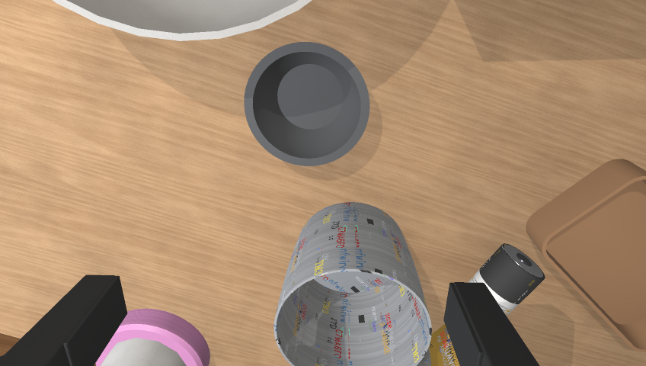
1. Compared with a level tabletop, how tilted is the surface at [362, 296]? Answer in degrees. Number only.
84
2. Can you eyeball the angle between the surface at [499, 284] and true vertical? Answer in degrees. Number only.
50
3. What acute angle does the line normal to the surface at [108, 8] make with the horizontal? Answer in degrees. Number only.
10
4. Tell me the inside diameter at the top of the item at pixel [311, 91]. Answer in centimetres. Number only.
6.0
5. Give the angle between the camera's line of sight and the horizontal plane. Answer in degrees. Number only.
65
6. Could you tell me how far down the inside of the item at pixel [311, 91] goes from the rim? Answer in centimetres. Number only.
2.4
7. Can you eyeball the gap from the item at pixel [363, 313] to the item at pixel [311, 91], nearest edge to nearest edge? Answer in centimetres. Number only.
3.8
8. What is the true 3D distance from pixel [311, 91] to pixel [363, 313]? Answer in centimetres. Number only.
15.8
